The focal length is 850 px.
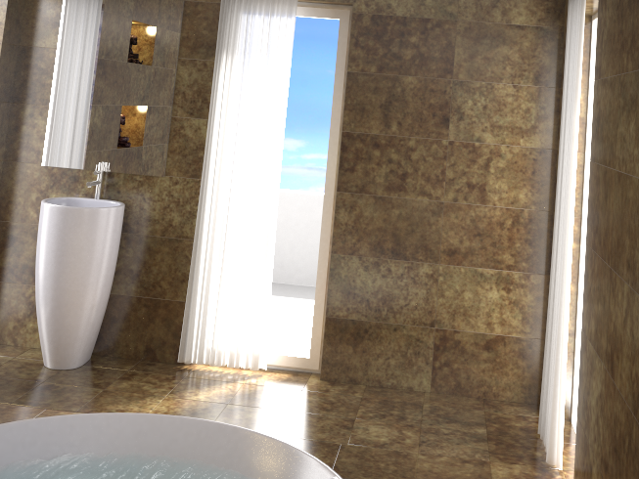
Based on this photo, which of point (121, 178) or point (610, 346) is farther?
point (121, 178)

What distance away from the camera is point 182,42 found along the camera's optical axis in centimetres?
515

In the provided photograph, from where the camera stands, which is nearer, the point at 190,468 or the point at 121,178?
the point at 190,468

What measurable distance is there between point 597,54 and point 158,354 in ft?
10.4

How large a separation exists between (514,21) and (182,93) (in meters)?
2.06

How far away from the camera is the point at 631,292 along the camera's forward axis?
2833mm

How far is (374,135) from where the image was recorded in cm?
504

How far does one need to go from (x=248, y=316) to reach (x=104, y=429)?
4.74 ft

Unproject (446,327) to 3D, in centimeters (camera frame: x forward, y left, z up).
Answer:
(514, -73, -49)

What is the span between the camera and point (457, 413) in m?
4.91

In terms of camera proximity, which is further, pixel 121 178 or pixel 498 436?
pixel 121 178

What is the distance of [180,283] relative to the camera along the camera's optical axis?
17.5 ft

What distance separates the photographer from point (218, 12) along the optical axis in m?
5.08

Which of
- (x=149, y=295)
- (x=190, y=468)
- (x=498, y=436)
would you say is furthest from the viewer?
(x=149, y=295)

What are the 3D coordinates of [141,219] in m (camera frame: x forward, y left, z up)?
(5.33, 1.07, 0.13)

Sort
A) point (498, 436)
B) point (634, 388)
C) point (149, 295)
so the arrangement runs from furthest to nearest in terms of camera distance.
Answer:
point (149, 295) → point (498, 436) → point (634, 388)

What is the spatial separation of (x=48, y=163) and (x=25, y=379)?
1229 millimetres

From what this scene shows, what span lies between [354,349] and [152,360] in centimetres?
120

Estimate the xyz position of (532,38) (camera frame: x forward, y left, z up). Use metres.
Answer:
(4.82, -1.25, 1.14)

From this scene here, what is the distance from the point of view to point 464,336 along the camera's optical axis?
513cm

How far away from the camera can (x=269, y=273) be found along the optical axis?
207 inches

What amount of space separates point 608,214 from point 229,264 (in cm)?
257

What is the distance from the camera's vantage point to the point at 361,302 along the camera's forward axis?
5.19 m
